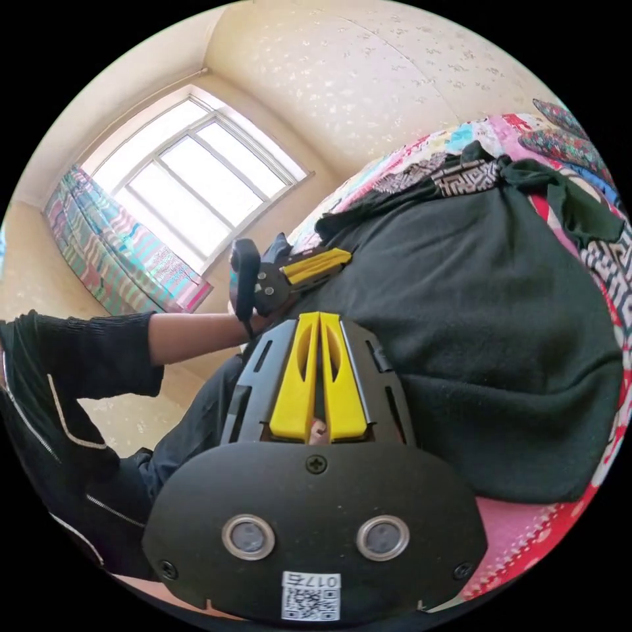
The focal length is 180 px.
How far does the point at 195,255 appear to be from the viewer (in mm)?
1471

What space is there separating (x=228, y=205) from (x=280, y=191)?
22.62 inches

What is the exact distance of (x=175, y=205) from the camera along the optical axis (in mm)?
1248

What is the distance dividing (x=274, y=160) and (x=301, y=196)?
0.617 metres

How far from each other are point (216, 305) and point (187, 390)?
776 millimetres

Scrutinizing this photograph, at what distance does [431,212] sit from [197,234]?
6.332ft

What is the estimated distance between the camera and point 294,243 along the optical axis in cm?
84.0

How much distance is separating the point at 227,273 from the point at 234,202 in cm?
78.5

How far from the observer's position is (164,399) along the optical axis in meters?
0.942

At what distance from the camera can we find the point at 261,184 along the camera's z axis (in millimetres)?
1637

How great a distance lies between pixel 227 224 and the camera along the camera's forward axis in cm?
153.8

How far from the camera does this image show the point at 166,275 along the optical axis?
44.47 inches

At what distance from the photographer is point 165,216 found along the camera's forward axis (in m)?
1.225

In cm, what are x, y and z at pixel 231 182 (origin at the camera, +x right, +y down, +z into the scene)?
(-88.2, -144.4, 146.6)

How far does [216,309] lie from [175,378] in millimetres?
710

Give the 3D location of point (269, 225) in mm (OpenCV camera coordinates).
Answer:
(-437, -902, 1553)

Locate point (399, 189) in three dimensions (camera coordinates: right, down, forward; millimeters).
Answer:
(191, -301, 332)

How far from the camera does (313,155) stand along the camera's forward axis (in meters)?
1.544
